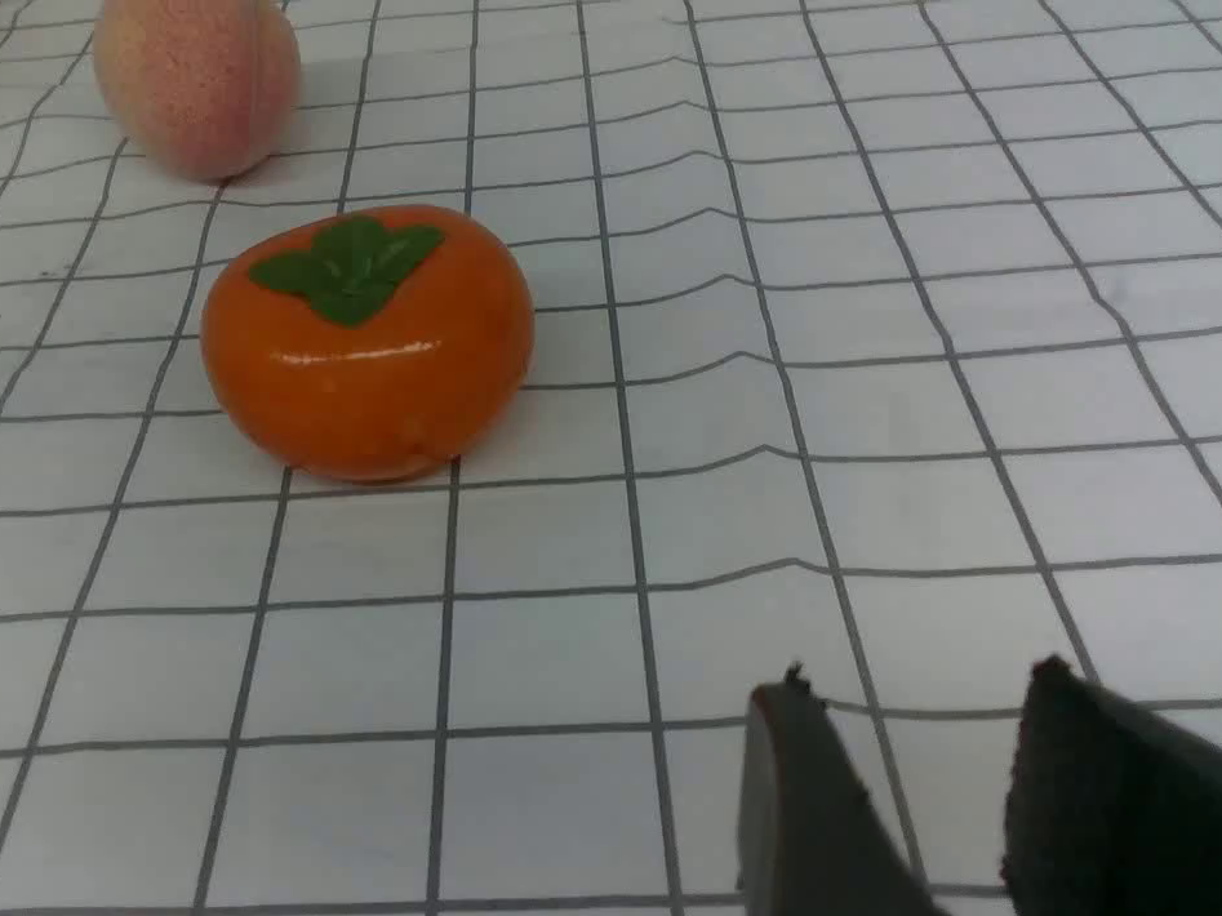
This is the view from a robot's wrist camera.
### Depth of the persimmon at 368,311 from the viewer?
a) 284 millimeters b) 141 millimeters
a)

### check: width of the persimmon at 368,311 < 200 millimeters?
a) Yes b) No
a)

